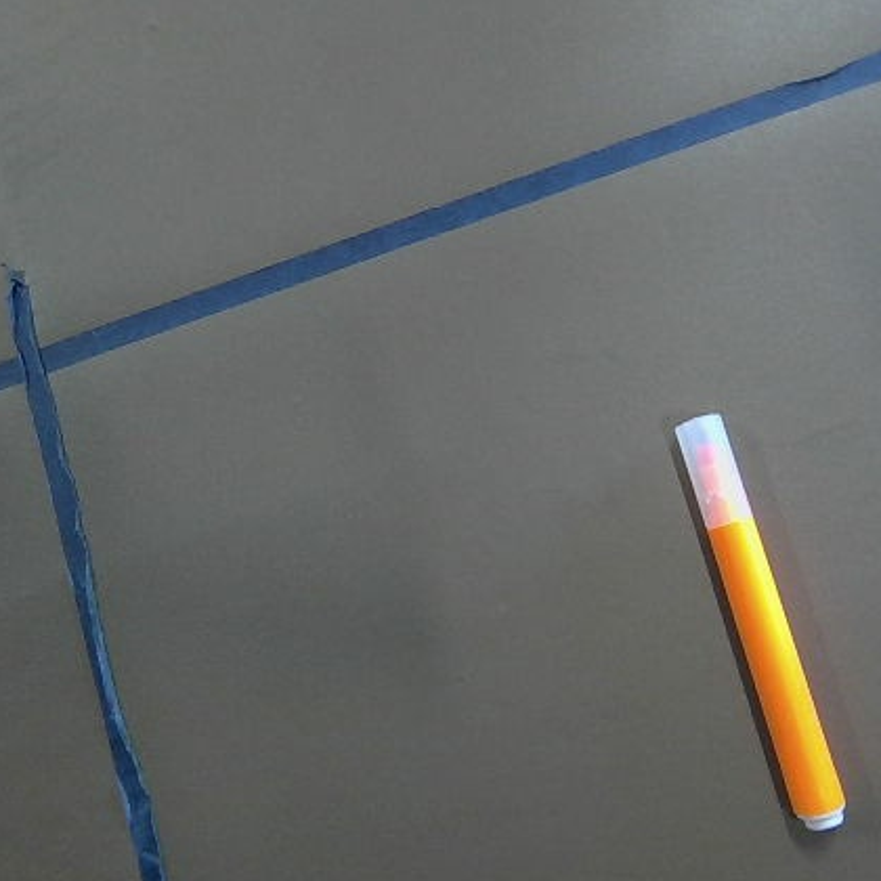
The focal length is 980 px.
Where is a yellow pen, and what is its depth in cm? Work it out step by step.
Pixel: (712, 470)
Edge pixels: (698, 417), (826, 829)
Size in the image = √((826 - 698)² + (829 - 417)²) = 431 px
Real size ≈ 13.5 cm
Depth = focal length × real size / size in the image = 980 × 13.5 / 431 = 30.7 cm
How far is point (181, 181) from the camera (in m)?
0.36
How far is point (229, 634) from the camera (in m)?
0.34
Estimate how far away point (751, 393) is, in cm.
32.9
